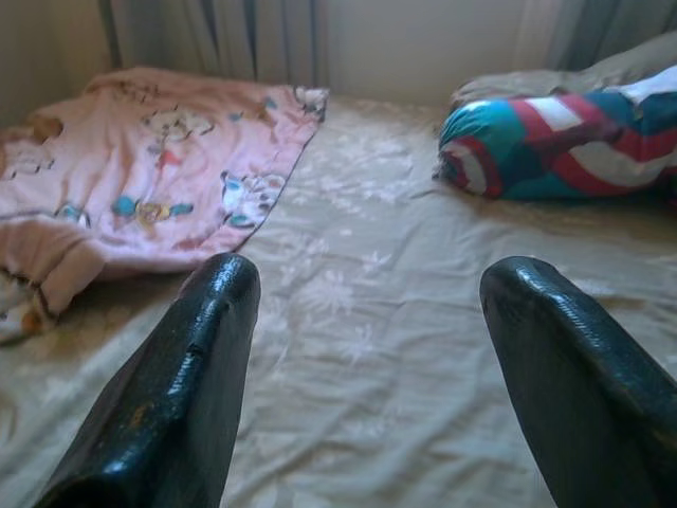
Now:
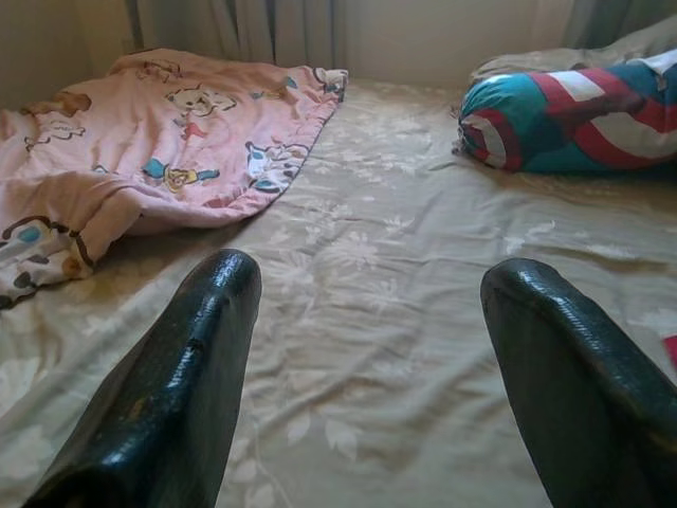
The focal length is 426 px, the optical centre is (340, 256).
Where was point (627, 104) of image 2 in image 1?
[605, 133]
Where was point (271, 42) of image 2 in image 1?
[251, 59]
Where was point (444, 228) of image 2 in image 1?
[422, 264]
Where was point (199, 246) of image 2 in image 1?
[168, 291]
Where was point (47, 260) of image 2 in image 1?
[5, 316]
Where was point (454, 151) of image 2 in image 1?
[434, 177]
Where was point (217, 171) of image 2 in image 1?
[191, 206]
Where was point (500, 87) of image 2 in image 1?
[479, 115]
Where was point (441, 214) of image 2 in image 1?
[420, 248]
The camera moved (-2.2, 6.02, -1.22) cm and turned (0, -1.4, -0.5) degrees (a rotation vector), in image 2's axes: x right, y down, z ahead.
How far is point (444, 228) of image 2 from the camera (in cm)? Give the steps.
In image 1: (422, 264)
Lens distortion: small
With the camera's turn undone = (422, 264) rotated by (0, 1.4, 0.5) degrees = (433, 265)
Shift in y = 265 - 228 = 37 px
Pixels from centre = 265 - 256 = 9 px
Depth = (focal length · move down - pixels from centre · move ahead) / shift = (426 · 6.02 - 9 · (-1.22)) / 37 = (2564.52 - (-10.98)) / 37 = 2575.5 / 37 = 69.6 cm
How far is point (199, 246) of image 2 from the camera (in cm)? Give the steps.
In image 1: (168, 291)
Lens distortion: small
With the camera's turn undone = (168, 291) rotated by (0, 1.4, 0.5) degrees = (180, 289)
Shift in y = 289 - 246 = 43 px
Pixels from centre = 289 - 256 = 33 px
Depth = (focal length · move down - pixels from centre · move ahead) / shift = (426 · 6.02 - 33 · (-1.22)) / 43 = (2564.52 - (-40.26)) / 43 = 2604.78 / 43 = 60.6 cm
